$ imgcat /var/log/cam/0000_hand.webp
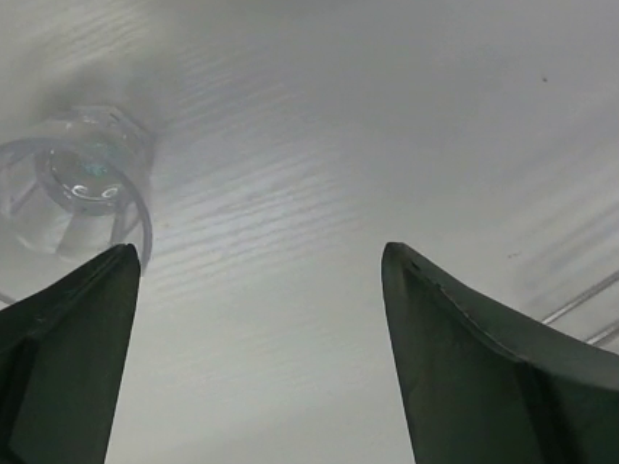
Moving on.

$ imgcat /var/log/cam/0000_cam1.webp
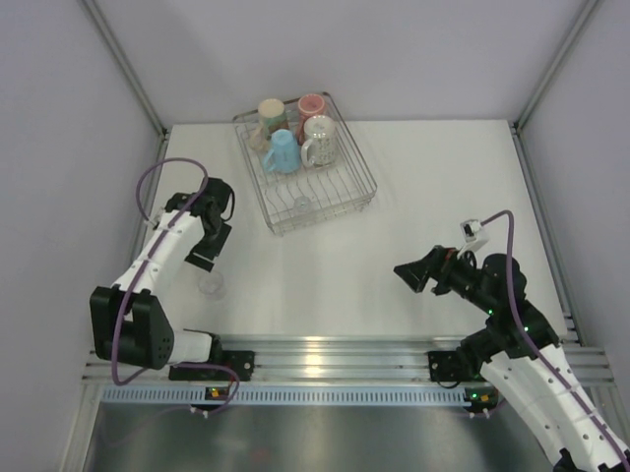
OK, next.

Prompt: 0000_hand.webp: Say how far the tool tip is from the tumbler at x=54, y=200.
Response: roughly 14.1 centimeters

